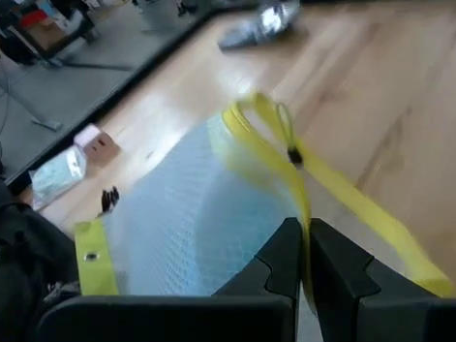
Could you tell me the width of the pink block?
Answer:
about 39 mm
